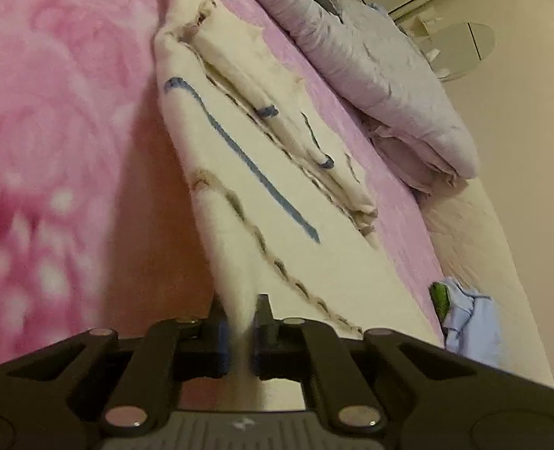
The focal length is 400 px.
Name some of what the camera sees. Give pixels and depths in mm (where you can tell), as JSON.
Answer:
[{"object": "cream garment", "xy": [250, 166]}, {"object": "lilac quilt", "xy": [384, 81], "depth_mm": 1013}]

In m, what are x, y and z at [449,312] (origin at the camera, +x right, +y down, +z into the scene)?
(0.437, 0.221, 0.926)

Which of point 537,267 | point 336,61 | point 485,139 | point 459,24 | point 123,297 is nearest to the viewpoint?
point 123,297

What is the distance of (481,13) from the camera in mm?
1888

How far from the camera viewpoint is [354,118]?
108.6 cm

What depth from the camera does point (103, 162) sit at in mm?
213

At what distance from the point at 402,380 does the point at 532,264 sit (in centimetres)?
154.1

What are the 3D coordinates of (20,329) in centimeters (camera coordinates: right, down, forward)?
(-10.1, 4.3, 13.1)

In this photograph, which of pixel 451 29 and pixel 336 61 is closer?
pixel 336 61

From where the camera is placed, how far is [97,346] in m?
0.086

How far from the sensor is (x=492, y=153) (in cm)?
155.2

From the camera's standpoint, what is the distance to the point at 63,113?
0.196 metres

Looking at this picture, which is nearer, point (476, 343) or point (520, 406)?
point (520, 406)

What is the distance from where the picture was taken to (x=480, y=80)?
173.2 centimetres

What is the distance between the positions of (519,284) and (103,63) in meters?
1.396

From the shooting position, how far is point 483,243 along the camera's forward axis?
1.266 m

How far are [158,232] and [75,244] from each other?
0.206 feet

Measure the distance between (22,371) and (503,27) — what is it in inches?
95.36
